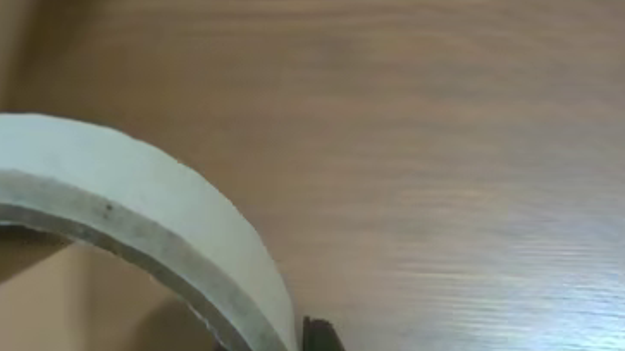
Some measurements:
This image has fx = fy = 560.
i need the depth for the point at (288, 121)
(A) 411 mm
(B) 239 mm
(B)
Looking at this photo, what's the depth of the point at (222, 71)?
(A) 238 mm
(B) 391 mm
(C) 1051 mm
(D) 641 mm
(A)
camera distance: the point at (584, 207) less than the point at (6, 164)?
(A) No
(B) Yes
(A)
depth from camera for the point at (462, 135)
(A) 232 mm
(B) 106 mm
(A)
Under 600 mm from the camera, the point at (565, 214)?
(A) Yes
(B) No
(A)
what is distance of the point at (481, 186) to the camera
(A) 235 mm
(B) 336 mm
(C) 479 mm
(A)
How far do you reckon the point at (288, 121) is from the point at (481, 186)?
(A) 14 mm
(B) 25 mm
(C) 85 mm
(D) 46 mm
(C)
